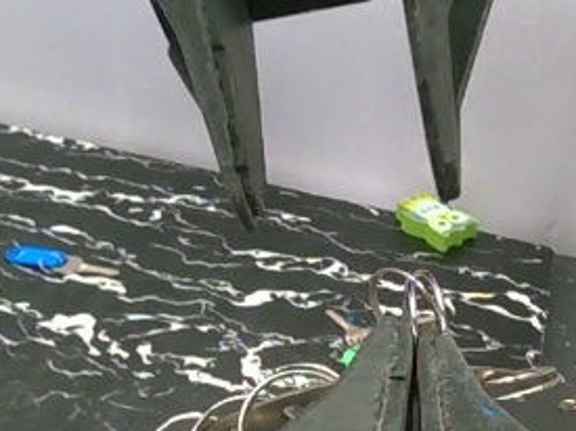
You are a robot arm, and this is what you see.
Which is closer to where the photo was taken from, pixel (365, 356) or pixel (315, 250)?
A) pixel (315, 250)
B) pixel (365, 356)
B)
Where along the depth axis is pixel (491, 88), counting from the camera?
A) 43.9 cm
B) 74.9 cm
B)
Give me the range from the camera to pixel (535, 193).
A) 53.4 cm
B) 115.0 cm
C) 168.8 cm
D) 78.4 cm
D)
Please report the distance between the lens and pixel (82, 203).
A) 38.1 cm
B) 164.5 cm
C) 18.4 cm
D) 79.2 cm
D)
